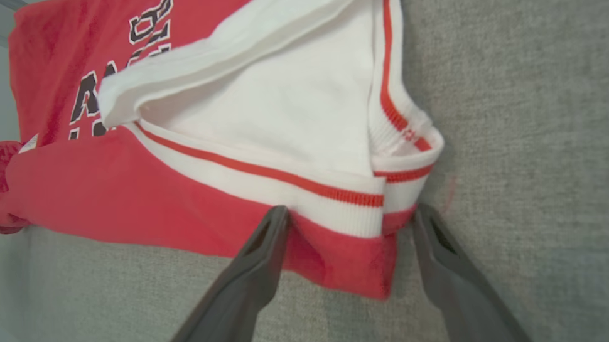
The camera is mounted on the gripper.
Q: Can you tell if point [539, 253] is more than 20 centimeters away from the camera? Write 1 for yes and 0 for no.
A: 0
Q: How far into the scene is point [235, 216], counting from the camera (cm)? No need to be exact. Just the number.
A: 12
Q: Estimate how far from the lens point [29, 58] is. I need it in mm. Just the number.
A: 311
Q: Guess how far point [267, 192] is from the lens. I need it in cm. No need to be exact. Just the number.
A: 11
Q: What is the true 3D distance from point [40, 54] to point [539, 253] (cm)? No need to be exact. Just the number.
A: 41
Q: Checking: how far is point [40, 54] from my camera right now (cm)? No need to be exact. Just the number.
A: 31
